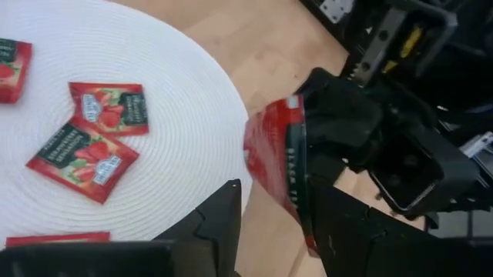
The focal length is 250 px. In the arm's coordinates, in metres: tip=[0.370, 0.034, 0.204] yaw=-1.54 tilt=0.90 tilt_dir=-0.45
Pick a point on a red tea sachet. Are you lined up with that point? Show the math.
Red tea sachet: at (110, 103)
Going straight down, the gripper lands at: (167, 224)
Offset right in the image: about -0.080 m
Offset up in the image: about 0.125 m
Image right, in the arm's axes = (cos(yaw), sin(yaw)) = (cos(-1.54), sin(-1.54)) = (0.031, -1.000)
Image up, in the arm's axes = (-sin(yaw), cos(yaw)) = (1.000, 0.031)
Move = offset right * image right + offset up * image up = -0.080 * (0.031, -1.000) + 0.125 * (1.000, 0.031) = (0.123, 0.084) m
Goal = tip + move = (0.370, 0.034) + (0.123, 0.084) = (0.493, 0.118) m
Distance to move = sqrt(0.123^2 + 0.084^2) = 0.149 m
Lined up (within 0.02 m)? 0.149 >= 0.02, so no
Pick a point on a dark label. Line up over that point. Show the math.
Dark label: at (71, 139)
Going straight down, the gripper lands at: (167, 224)
Offset right in the image: about -0.106 m
Offset up in the image: about 0.074 m
Image right, in the arm's axes = (cos(yaw), sin(yaw)) = (cos(-1.54), sin(-1.54)) = (0.031, -1.000)
Image up, in the arm's axes = (-sin(yaw), cos(yaw)) = (1.000, 0.031)
Move = offset right * image right + offset up * image up = -0.106 * (0.031, -1.000) + 0.074 * (1.000, 0.031) = (0.071, 0.108) m
Goal = tip + move = (0.370, 0.034) + (0.071, 0.108) = (0.441, 0.142) m
Distance to move = sqrt(0.071^2 + 0.108^2) = 0.129 m
Lined up already (within 0.02 m)? 0.129 >= 0.02, so no
